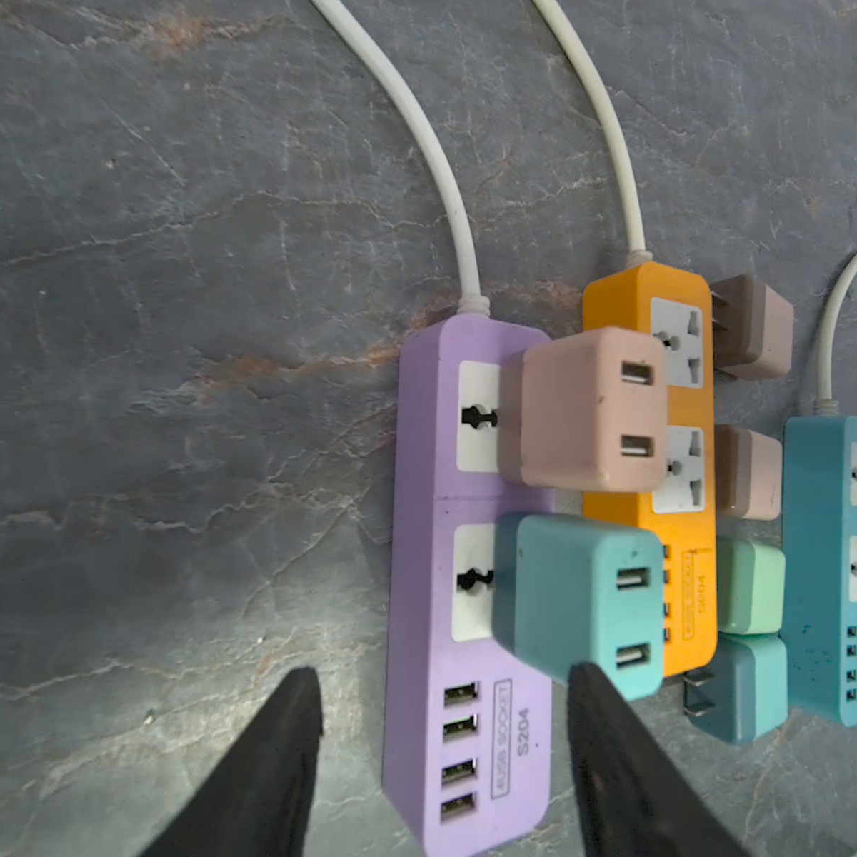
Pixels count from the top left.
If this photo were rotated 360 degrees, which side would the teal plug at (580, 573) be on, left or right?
right
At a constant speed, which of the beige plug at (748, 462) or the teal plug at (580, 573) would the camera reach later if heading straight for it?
the beige plug
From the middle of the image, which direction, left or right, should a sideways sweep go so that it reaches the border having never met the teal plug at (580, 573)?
left
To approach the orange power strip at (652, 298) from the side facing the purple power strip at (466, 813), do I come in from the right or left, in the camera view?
left
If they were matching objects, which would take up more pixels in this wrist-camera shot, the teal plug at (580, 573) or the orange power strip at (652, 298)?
the teal plug
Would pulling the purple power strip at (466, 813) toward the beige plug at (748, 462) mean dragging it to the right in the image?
yes
